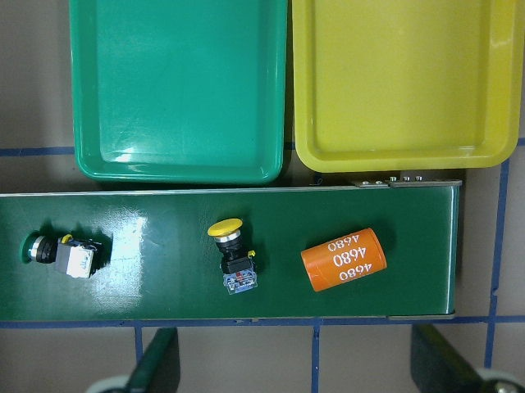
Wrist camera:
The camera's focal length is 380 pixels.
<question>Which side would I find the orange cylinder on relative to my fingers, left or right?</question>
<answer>Right</answer>
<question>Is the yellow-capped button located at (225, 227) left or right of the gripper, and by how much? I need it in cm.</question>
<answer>Left 5.6 centimetres</answer>
